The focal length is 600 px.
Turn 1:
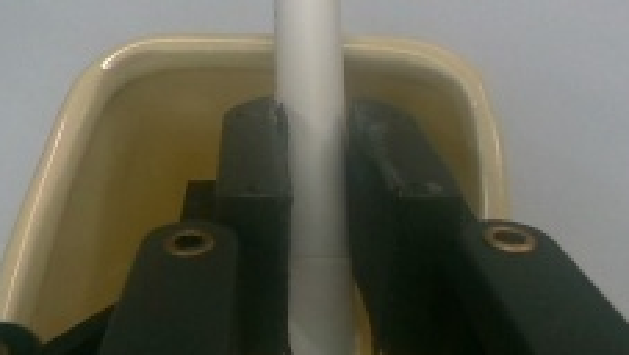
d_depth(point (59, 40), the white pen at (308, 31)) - 16.7 cm.
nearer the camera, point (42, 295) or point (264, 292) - Point (264, 292).
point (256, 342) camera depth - 8.0 cm.
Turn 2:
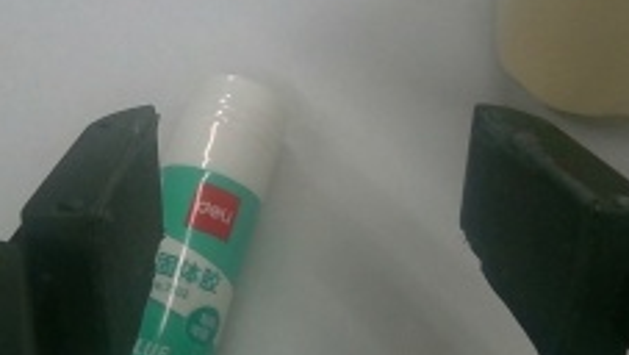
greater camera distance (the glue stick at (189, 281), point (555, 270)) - The glue stick at (189, 281).
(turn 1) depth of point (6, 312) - 9.2 cm.
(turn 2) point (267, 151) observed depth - 14.3 cm.
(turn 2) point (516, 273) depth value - 9.0 cm.
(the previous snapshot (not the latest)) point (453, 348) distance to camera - 7.8 cm.
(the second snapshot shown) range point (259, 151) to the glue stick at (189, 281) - 3.5 cm.
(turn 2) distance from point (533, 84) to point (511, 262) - 7.0 cm.
